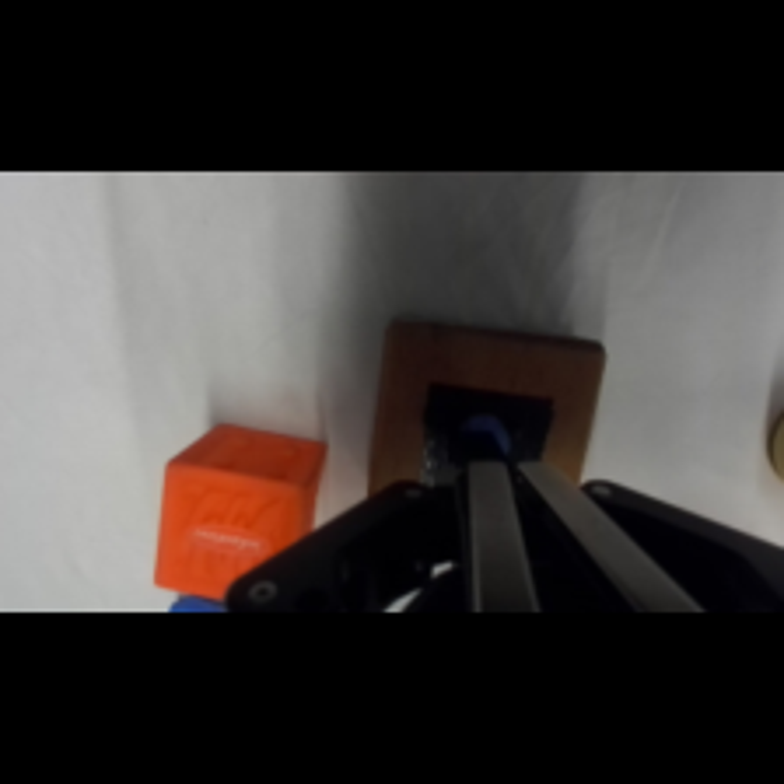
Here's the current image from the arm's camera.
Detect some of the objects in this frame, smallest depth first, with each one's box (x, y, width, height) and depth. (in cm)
orange cube: [154, 427, 172, 175], 16.8 cm
brown wooden square block: [371, 322, 235, 172], 17.1 cm

